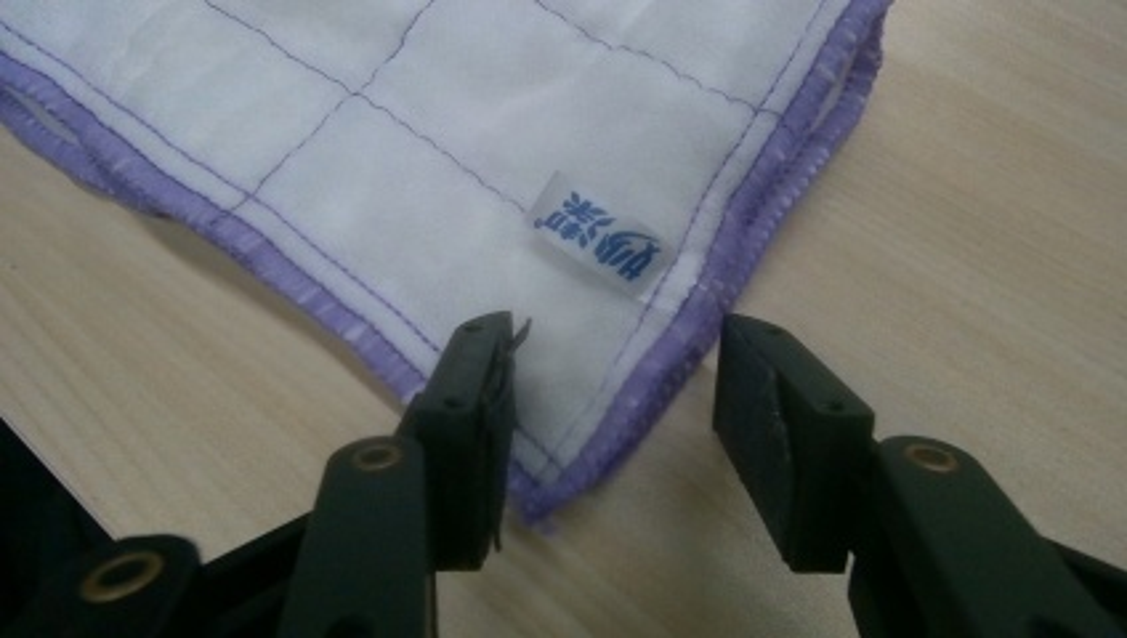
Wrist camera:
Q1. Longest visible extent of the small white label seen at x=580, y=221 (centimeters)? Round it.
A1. approx. 3 cm

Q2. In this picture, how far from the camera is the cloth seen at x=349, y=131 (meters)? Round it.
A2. approx. 0.13 m

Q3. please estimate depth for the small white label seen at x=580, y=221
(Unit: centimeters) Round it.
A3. approx. 12 cm

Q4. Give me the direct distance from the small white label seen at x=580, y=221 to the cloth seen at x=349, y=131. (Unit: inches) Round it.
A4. approx. 2 in

